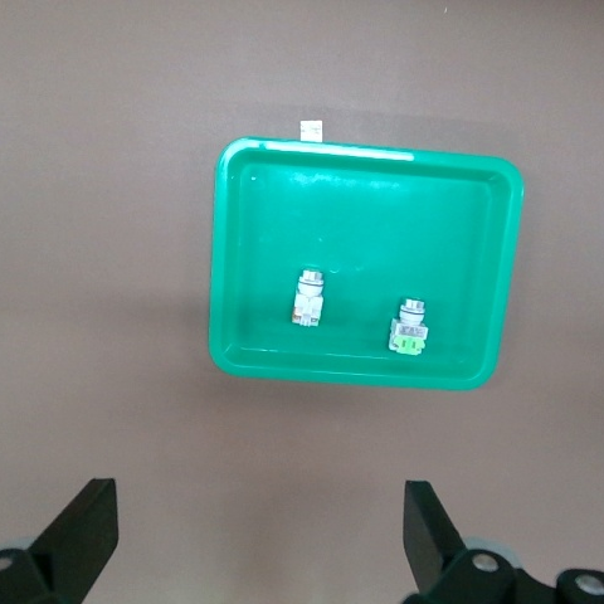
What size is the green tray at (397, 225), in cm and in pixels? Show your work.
True span ≈ 33.0 cm
Opposite edges: (212, 255), (510, 274)
Span in the image = √((510 − 212)² + (274 − 255)²) = 299 px
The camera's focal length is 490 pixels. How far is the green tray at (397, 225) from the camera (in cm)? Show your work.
Depth = focal length × true span / span in the image = 490 × 33.0 / 299 = 54.1 cm
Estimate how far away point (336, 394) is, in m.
0.597
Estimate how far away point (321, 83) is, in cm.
52.4
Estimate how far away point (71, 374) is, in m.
0.586
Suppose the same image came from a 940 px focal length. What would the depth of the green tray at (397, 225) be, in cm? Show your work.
Depth = focal length × true span / span in the image = 940 × 33.0 / 299 = 103.7 cm
